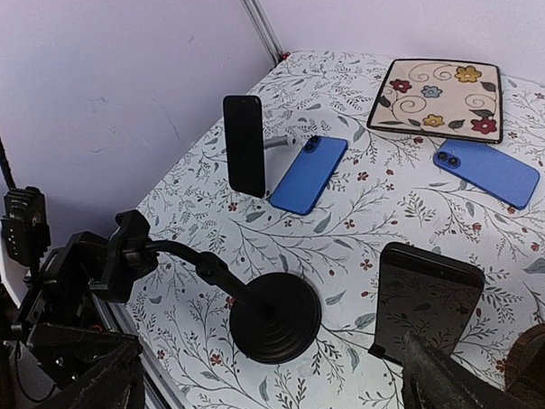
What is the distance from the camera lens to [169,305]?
42.0 centimetres

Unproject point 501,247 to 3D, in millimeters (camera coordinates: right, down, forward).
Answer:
(257, 49, 277)

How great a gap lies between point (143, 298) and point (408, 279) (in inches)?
16.17

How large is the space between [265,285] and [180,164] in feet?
1.233

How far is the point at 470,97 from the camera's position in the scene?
408 millimetres

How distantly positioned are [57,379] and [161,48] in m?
0.649

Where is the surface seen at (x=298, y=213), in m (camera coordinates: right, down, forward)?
(0.035, 0.012, 0.424)

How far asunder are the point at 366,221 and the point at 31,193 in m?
0.355

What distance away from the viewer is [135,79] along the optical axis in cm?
58.3

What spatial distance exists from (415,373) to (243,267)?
1.113ft

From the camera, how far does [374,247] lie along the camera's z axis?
0.350 meters

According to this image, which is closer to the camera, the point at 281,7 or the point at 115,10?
the point at 115,10

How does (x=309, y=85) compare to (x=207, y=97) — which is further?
(x=207, y=97)

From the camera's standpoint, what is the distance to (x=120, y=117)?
591 millimetres

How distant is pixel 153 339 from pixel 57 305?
22.1cm

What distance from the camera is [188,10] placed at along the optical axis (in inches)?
23.37

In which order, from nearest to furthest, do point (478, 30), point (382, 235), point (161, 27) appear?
point (382, 235), point (478, 30), point (161, 27)

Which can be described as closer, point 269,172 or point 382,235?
point 382,235

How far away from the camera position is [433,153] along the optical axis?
390mm

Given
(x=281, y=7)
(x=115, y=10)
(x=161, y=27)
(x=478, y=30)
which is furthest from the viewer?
(x=281, y=7)

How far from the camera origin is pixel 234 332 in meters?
0.346

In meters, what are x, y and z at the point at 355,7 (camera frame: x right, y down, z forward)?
(0.173, -0.404, 0.529)

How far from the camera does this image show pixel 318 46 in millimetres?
693
